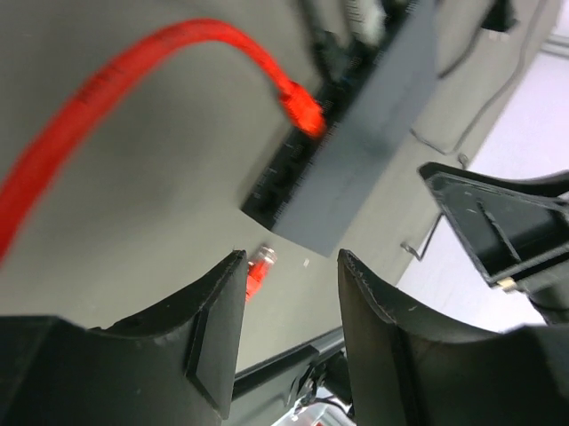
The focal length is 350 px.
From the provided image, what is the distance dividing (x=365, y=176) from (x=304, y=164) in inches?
3.10

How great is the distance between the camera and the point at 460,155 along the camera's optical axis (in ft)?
2.038

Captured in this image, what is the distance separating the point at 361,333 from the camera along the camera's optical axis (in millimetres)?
97

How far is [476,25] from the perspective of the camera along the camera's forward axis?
1.129 feet

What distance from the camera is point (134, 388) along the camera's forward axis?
5.4cm

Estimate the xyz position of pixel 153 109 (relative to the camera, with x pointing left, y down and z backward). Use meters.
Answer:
(0.049, -0.037, -0.124)

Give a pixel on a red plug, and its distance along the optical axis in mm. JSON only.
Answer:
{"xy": [302, 111], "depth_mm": 167}

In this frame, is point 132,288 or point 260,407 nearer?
point 132,288

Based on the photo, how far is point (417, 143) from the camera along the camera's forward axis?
38.8cm

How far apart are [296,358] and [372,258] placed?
17.2 centimetres

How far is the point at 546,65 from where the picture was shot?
0.764m

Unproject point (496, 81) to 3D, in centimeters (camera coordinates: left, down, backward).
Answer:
(-33.1, -21.2, -54.8)

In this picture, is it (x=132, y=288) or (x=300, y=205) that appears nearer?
(x=132, y=288)

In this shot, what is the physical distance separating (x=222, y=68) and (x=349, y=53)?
79 mm

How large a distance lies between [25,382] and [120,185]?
0.349ft

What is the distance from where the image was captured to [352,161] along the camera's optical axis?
0.710 feet

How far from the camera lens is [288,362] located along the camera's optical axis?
44.7cm

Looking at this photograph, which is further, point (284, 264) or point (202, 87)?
point (284, 264)
